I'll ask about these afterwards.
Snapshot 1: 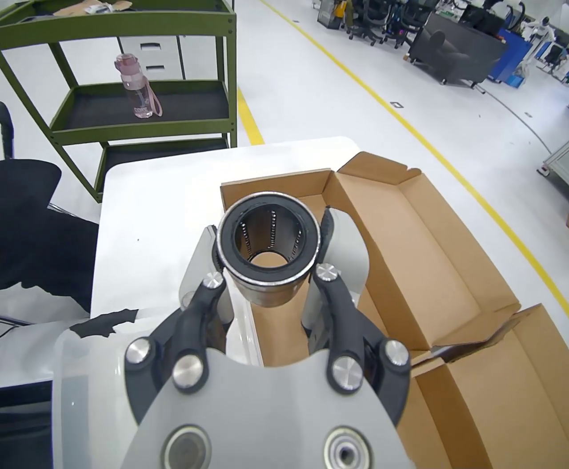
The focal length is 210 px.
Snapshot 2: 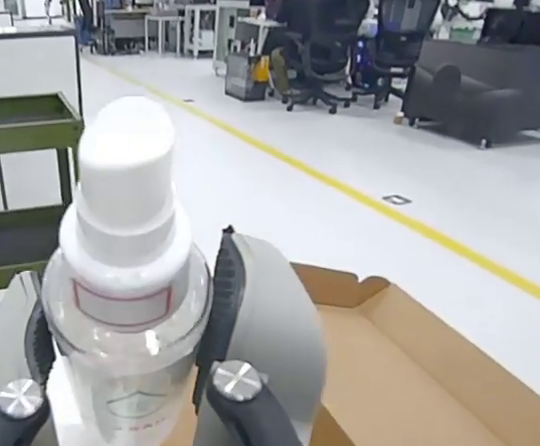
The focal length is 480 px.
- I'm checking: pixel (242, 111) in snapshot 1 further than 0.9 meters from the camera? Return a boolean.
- True
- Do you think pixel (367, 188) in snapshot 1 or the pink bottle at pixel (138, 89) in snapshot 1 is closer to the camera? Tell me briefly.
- Pixel (367, 188) in snapshot 1, I think.
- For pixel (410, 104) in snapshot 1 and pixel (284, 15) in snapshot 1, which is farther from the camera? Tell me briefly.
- Pixel (284, 15) in snapshot 1, by depth.
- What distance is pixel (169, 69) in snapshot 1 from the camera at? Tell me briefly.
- 1.46 meters, roughly.
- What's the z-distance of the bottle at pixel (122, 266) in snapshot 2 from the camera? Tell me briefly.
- The depth is 0.09 meters.
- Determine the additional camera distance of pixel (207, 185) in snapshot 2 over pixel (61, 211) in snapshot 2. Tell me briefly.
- Something like 1.49 meters.
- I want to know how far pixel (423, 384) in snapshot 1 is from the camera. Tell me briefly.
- The depth is 0.27 meters.
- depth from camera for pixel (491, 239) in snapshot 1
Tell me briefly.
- The camera is 1.25 meters from pixel (491, 239) in snapshot 1.
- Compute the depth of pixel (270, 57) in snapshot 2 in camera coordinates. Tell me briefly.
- About 4.69 meters from the camera.
